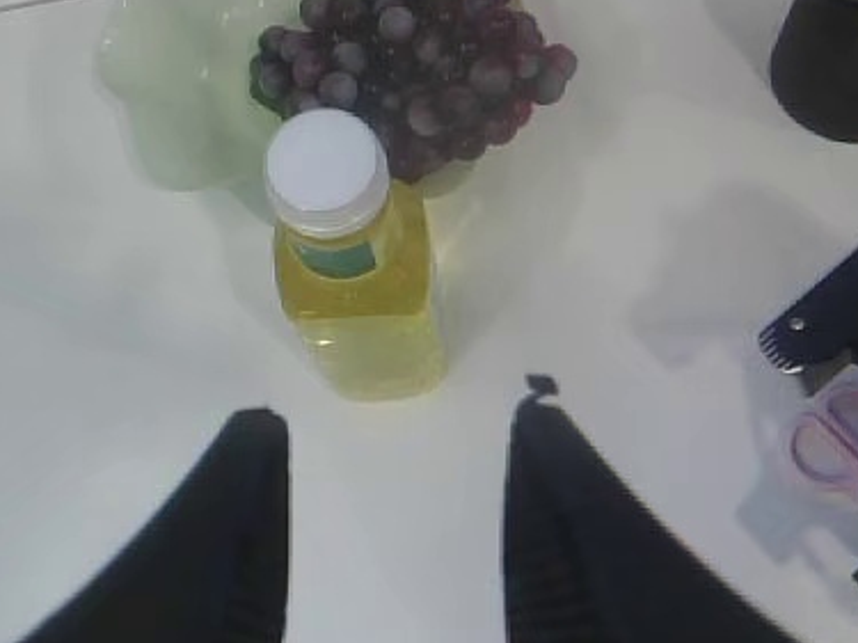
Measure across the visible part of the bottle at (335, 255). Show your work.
Actual size ≈ 5.8 cm
Opposite edges: (276, 263), (428, 245)
Size in the image = √((428 - 276)² + (263 - 245)²) = 153 px
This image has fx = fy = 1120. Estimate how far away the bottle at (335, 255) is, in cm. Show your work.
Distance = focal length · actual size / size in the image = 1120 · 5.8 / 153 = 42.5 cm
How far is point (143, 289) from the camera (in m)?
0.579
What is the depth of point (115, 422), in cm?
55.2
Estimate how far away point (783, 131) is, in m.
0.575
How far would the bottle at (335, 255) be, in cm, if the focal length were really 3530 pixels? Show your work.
Distance = focal length · actual size / size in the image = 3530 · 5.8 / 153 = 133.8 cm
